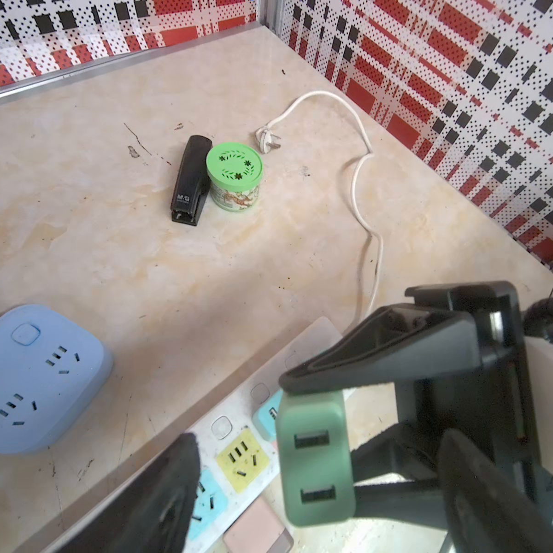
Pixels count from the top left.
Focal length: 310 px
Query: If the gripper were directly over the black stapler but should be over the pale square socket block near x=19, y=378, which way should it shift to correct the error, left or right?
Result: left
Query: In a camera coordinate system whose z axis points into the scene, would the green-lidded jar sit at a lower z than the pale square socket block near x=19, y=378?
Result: no
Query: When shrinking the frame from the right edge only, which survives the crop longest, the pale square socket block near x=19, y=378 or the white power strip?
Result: the pale square socket block
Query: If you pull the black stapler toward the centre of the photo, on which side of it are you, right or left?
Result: right
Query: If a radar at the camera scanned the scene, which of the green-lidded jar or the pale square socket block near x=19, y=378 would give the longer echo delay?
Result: the green-lidded jar
